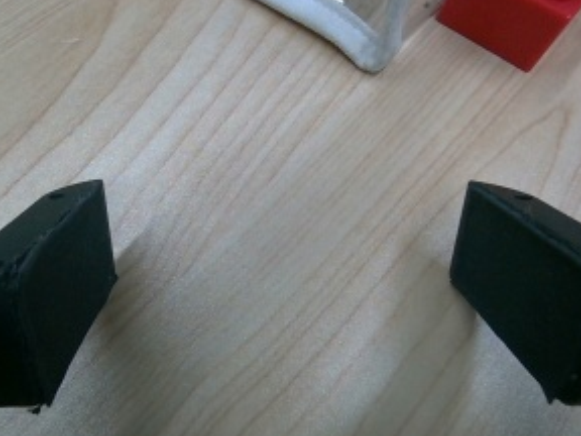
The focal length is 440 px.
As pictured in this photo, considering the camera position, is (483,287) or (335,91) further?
(335,91)

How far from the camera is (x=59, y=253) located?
2.72 inches

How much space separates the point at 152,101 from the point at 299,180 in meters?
0.046

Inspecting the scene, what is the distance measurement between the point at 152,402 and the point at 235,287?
0.098 ft

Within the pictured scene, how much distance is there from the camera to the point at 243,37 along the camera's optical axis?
5.13 inches

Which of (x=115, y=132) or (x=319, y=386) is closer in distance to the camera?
(x=319, y=386)

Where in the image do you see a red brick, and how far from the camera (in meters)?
(519, 17), 0.123 meters

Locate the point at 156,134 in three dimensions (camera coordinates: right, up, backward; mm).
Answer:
(-36, 22, -114)

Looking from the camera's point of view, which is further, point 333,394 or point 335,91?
point 335,91

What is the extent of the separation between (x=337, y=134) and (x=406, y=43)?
0.040 meters

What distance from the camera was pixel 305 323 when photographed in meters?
0.098

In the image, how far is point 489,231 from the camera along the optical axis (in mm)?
82

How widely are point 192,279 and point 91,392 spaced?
3.2 cm

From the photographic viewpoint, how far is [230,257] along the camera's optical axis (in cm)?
10.3

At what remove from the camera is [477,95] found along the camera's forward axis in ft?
0.422

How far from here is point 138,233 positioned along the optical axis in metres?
0.103

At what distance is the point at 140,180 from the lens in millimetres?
108

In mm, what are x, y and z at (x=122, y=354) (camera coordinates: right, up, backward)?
(-36, -29, -91)
